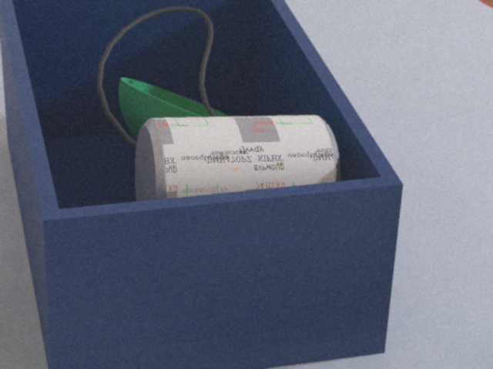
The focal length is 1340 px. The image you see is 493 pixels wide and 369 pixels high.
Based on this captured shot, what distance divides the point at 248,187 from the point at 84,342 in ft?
0.419

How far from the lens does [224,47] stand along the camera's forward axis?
3.292ft

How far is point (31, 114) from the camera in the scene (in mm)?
800

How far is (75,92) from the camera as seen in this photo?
39.12 inches

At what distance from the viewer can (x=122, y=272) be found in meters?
0.731

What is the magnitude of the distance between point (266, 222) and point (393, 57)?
456 mm

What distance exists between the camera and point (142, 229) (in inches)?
28.33

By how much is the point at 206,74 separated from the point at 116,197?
131 millimetres

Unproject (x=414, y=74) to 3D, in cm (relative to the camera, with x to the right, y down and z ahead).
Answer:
(14.2, -9.3, 113.0)

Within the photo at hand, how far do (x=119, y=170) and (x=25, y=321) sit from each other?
0.184 metres

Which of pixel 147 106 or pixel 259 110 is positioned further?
pixel 259 110

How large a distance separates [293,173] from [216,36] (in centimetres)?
25.4

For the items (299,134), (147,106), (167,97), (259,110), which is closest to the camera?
(299,134)

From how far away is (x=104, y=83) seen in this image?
39.19 inches

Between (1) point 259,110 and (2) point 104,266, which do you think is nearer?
(2) point 104,266

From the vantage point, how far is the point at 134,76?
998 mm

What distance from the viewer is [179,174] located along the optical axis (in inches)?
29.66

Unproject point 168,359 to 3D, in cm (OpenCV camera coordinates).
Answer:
(-4.5, 10.1, 77.0)

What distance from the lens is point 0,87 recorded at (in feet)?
3.564

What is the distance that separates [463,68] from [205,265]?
1.560ft

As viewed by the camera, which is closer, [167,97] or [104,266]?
[104,266]

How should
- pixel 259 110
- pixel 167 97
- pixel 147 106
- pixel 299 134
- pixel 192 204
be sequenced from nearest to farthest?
1. pixel 192 204
2. pixel 299 134
3. pixel 147 106
4. pixel 167 97
5. pixel 259 110

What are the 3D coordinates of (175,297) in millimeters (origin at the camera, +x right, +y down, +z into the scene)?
(-40, 64, 749)
